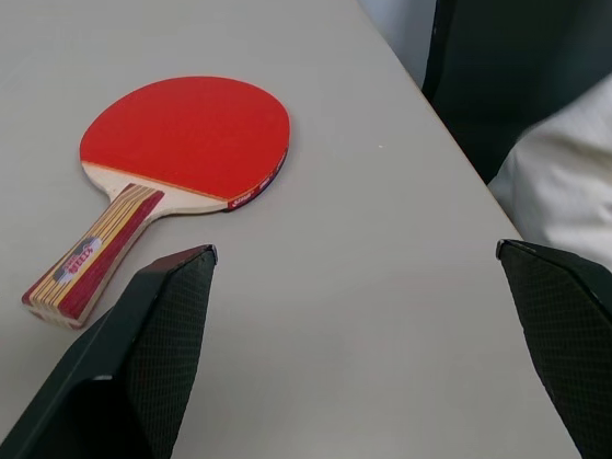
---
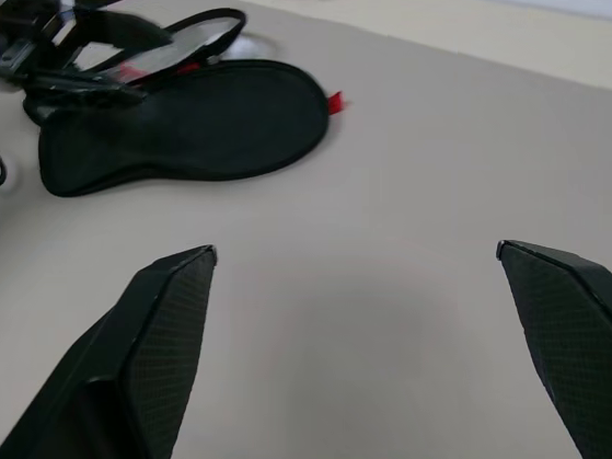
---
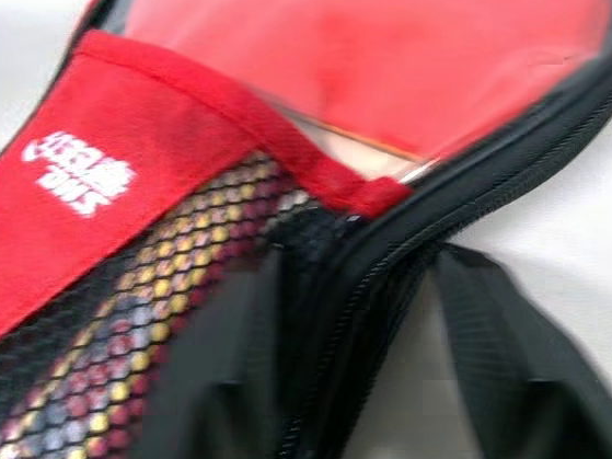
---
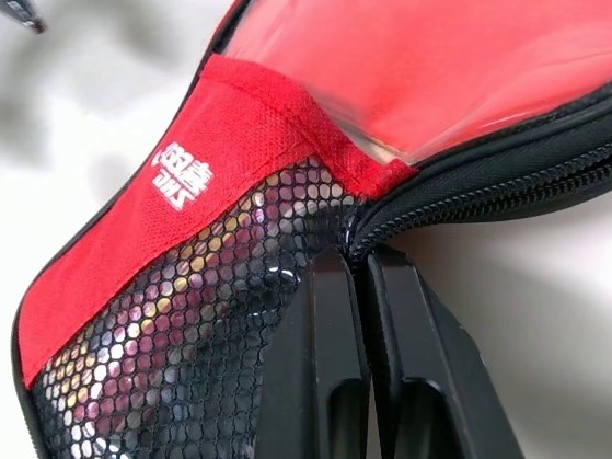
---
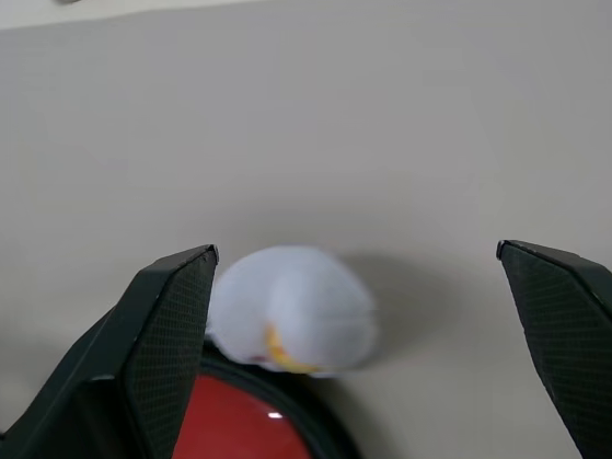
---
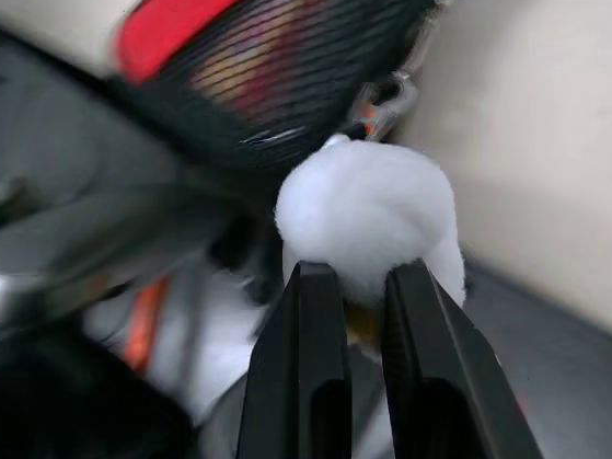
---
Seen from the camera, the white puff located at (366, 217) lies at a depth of 3 inches.
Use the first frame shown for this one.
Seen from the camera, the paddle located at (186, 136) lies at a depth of 14 inches.
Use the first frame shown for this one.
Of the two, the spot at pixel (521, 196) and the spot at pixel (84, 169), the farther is the spot at pixel (521, 196).
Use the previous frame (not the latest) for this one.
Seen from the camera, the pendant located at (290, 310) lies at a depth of 6 inches.
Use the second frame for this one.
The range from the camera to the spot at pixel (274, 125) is 16 inches.
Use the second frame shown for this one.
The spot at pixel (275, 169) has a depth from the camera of 15 inches.
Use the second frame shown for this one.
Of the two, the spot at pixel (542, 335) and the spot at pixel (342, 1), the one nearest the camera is the spot at pixel (542, 335).
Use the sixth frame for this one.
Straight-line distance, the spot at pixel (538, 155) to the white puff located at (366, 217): 4 inches.
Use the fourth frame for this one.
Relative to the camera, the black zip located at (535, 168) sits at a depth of 3 inches.
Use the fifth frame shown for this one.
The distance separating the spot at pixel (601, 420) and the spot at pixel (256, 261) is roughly 5 inches.
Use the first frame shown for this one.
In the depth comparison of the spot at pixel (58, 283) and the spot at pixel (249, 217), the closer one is the spot at pixel (58, 283).
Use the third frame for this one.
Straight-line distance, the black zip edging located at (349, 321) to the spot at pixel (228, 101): 2 inches.
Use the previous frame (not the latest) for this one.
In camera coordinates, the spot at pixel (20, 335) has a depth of 10 inches.
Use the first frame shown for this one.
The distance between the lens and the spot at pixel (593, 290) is 3 inches.
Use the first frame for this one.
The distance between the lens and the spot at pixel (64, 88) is 15 inches.
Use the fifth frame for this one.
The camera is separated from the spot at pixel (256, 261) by 7 inches.
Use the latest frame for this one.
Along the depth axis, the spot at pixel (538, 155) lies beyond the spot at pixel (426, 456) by 3 inches.
